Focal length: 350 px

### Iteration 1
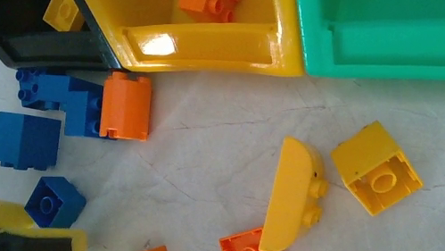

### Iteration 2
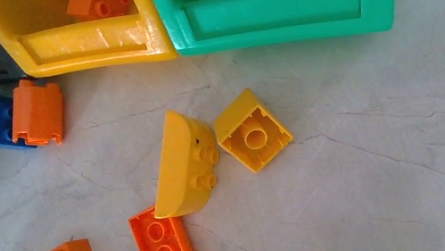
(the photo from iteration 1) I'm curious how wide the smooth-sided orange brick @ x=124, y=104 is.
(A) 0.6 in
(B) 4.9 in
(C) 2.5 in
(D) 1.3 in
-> D
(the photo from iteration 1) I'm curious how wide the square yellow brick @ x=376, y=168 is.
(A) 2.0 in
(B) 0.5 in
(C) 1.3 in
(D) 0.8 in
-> C
